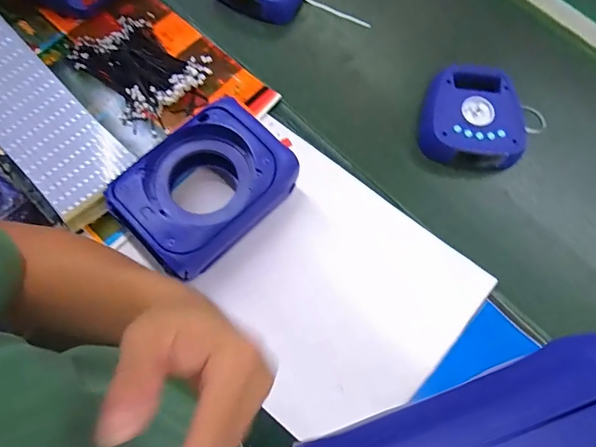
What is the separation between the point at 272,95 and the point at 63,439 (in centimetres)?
56.3

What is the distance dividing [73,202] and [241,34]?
44.3 centimetres

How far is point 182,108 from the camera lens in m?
0.678

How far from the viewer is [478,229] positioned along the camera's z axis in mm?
682

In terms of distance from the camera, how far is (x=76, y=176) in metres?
0.592

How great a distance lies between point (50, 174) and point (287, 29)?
471 millimetres

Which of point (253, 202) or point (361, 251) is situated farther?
point (361, 251)

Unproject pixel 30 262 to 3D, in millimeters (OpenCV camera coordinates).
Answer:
(-195, 29, 298)

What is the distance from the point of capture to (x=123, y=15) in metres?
0.678

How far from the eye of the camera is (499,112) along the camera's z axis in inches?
25.14

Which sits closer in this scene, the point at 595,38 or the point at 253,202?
the point at 253,202

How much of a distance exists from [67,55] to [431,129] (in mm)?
604

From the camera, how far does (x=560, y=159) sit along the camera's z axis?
0.921m

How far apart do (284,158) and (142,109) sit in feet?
0.868

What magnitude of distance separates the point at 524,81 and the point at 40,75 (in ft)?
3.067

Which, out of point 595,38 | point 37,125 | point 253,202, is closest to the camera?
point 253,202

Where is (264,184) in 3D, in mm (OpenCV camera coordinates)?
(-44, -51, 537)

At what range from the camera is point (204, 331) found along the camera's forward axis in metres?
0.213

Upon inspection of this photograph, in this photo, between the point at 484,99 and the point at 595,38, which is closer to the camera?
the point at 484,99

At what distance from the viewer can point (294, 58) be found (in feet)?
2.582

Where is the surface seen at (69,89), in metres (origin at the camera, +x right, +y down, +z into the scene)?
(-0.371, -0.217, 0.661)

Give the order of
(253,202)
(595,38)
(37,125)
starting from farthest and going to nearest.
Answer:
1. (595,38)
2. (37,125)
3. (253,202)

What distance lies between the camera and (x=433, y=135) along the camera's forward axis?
645 mm
